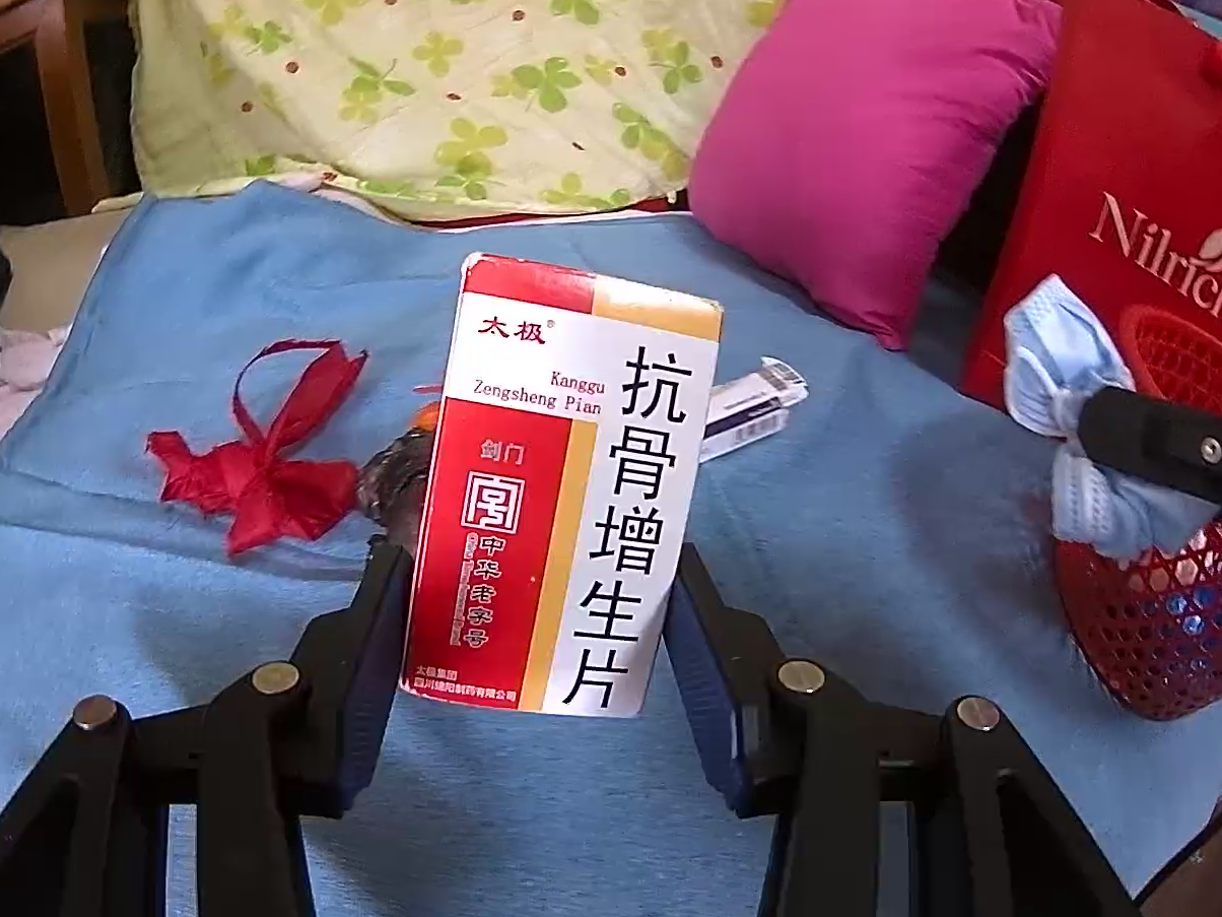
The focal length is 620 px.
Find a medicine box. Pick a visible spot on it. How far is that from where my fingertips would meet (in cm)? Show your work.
Where the fingertips would meet: pixel (524, 558), depth: about 13.1 cm
Medicine box: pixel (567, 485), depth: about 10.3 cm
Forward = object depth - fingertip depth = 10.3 - 13.1 = -2.8 cm
Right of the fingertips: about 0.7 cm
Down from the fingertips: about -2.0 cm
Distance = sqrt(forward^2 + right^2 + down^2) = sqrt((-2.8)^2 + 0.7^2 + (-2.0)^2) = 3.5 cm
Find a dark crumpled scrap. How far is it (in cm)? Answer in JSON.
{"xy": [395, 485], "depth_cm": 28.6}
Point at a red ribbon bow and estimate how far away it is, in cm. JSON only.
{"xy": [273, 460], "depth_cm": 32.5}
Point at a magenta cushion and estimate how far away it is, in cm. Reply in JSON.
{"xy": [857, 150], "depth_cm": 43.8}
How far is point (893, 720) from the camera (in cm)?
6.8
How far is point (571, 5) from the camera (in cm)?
83.1
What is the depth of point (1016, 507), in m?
0.294
